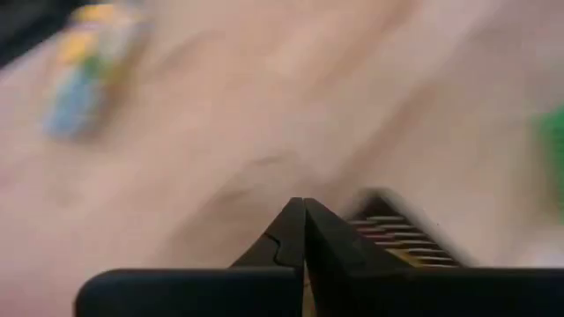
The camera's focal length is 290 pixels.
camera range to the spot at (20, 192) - 0.170 metres
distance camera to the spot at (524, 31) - 0.248 metres
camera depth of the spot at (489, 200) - 0.213 metres
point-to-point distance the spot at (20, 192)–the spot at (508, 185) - 0.336 metres
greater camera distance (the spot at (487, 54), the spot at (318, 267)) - the spot at (487, 54)
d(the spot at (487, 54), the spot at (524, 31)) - 0.048 metres
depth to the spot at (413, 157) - 0.211 metres
